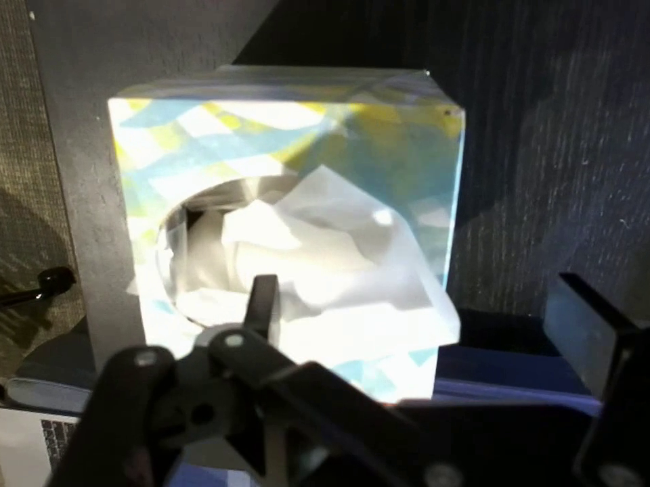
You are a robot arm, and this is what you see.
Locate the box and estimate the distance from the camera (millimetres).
388,145, 157 mm

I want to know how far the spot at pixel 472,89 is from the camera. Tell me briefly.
The spot at pixel 472,89 sits about 256 mm away.

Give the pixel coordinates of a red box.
This photo doesn't show any red box.

